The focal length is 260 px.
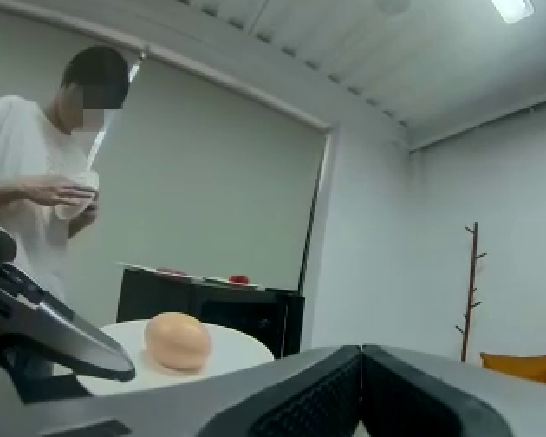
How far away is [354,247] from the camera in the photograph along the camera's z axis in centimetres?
210.5

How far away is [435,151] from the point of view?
2.236m

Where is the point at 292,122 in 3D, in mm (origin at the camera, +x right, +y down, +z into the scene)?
(143, -863, 2310)

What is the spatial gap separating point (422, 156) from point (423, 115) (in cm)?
44.4

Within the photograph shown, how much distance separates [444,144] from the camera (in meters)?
2.149

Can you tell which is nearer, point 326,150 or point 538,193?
point 538,193

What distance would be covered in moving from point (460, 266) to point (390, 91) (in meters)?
1.677

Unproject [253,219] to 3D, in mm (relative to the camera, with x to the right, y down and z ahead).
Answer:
(-149, 7, 2085)

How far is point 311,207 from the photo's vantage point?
2270 millimetres

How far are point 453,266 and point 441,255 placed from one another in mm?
162

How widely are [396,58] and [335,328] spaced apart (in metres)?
2.204

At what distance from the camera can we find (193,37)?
1.815 meters

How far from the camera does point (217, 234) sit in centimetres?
197.5

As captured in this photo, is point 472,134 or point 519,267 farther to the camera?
point 472,134

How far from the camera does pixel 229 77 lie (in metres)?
2.031

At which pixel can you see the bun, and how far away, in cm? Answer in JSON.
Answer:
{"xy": [175, 342], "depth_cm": 17.9}

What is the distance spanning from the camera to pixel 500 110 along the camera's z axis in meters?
1.531
